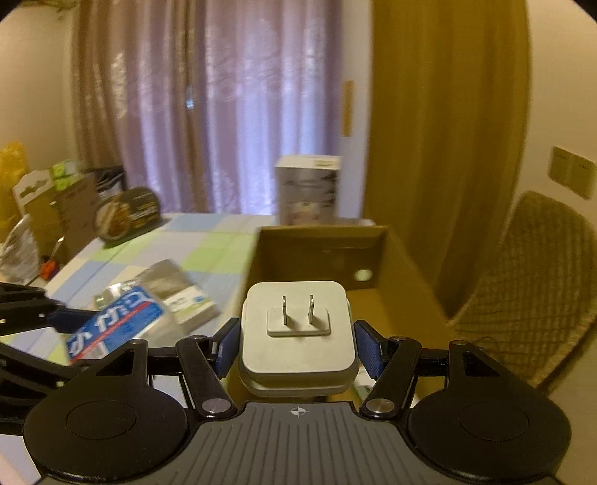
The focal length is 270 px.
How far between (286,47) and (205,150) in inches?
28.80

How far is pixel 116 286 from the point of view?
1.348ft

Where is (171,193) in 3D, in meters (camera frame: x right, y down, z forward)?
(-0.785, -0.405, 1.594)

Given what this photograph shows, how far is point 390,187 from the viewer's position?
708 millimetres

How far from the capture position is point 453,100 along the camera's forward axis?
562 mm

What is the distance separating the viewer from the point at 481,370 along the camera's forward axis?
0.07 m

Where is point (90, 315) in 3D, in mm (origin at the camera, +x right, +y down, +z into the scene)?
(-151, 42, 161)

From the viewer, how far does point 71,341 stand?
14.0cm

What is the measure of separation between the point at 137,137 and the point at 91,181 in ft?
1.39

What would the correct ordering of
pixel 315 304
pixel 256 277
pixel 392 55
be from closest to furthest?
pixel 315 304 → pixel 256 277 → pixel 392 55

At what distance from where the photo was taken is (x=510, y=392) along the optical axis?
5.1cm

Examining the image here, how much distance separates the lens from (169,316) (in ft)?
0.51

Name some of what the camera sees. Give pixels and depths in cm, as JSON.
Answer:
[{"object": "cardboard box", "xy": [321, 254], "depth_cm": 46.0}, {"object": "floss box", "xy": [116, 328], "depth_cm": 14.6}, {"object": "plug adapter", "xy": [297, 336], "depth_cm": 12.4}]

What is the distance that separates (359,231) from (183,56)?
1.47 metres

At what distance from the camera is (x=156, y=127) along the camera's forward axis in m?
1.37

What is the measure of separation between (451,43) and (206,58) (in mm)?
1251

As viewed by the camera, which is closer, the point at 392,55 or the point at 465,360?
the point at 465,360

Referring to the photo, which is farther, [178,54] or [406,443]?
[178,54]
